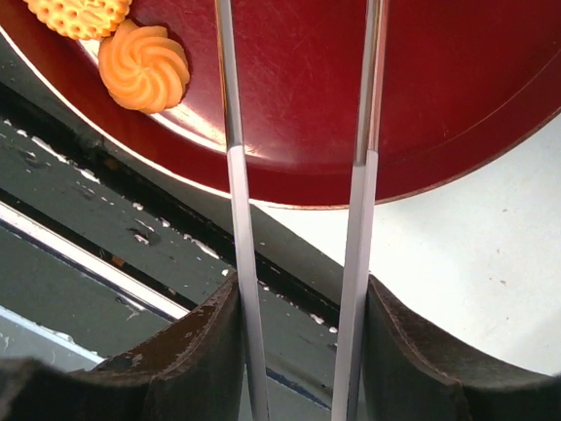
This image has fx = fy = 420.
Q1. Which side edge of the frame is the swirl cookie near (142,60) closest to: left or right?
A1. Left.

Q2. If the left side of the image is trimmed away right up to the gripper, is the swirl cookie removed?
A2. Yes.

